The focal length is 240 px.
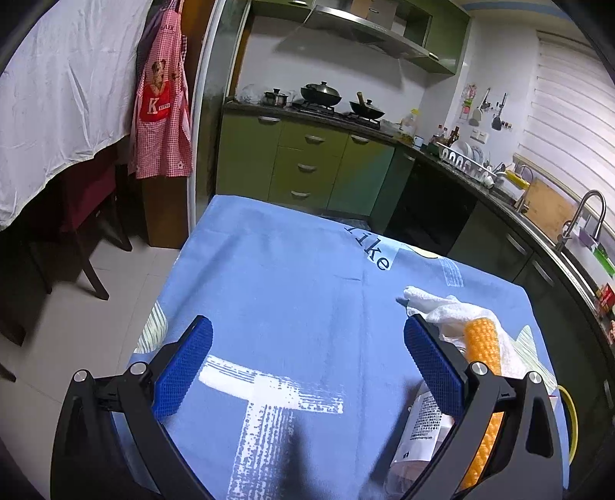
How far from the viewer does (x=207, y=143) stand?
3.790ft

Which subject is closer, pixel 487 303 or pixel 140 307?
pixel 487 303

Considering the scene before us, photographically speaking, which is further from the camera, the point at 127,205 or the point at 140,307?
the point at 127,205

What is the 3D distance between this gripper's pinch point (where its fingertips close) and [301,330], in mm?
98

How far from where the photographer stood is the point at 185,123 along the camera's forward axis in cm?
77.4

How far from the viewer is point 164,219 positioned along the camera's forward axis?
43.28 inches

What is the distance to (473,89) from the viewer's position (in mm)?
1228

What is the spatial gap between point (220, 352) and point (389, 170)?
71.48 inches

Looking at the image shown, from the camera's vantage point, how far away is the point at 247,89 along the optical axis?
56.00 inches

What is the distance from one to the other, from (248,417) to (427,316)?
8.58 inches

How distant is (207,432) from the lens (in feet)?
0.407

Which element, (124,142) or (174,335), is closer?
(174,335)

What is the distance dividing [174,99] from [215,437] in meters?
1.048

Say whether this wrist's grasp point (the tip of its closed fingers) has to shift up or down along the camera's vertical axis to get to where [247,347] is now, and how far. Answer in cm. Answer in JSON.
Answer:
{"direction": "down", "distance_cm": 4.8}

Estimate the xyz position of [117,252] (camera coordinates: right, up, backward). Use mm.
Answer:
(-1130, 5, -1097)

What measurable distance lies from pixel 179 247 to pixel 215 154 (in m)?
0.679

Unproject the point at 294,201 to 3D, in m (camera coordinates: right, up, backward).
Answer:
(-0.081, 0.391, -1.757)

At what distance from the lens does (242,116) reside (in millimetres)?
1298

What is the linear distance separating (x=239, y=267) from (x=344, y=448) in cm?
21.5

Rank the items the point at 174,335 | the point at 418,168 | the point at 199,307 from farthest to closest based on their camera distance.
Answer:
the point at 418,168, the point at 199,307, the point at 174,335

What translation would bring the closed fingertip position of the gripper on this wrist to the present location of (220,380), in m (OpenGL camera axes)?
(-0.068, -0.067, -0.031)

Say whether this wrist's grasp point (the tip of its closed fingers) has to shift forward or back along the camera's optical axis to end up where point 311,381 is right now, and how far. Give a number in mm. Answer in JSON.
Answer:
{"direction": "forward", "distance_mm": 50}

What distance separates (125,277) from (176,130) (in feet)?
2.610

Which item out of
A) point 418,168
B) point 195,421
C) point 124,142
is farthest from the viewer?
point 418,168

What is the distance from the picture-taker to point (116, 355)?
686mm

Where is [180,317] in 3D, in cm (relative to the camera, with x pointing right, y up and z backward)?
(-11.9, -6.1, -19.8)

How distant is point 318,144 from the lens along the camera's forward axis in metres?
1.503
